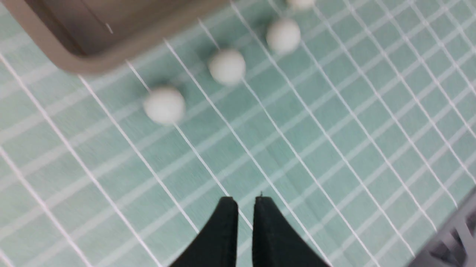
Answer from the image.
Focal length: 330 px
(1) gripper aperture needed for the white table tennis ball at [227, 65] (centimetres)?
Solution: Just about 4.2 cm.
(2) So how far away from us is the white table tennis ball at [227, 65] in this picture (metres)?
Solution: Roughly 0.368 m.
